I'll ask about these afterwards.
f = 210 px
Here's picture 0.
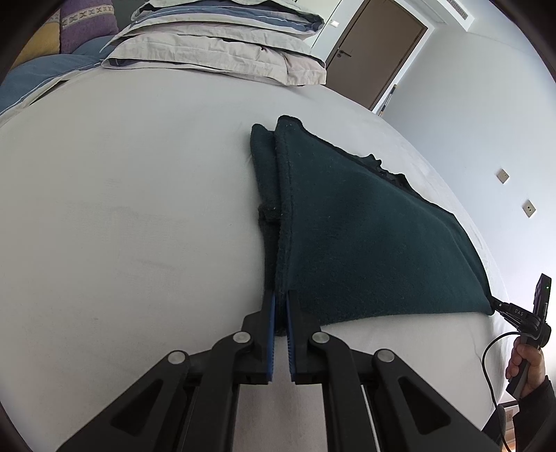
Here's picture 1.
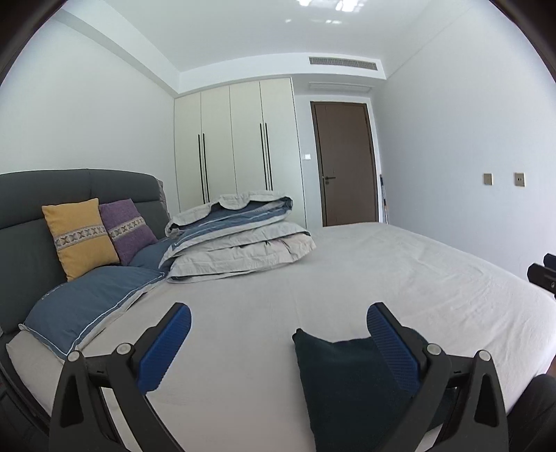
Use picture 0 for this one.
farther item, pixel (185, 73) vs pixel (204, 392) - Pixel (185, 73).
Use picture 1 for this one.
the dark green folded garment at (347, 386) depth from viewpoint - 297 mm.
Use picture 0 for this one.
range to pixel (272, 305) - 106 mm.
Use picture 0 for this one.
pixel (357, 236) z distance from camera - 180 mm.
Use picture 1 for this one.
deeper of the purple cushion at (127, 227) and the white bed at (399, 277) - The purple cushion.
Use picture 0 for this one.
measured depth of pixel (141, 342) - 82 mm.
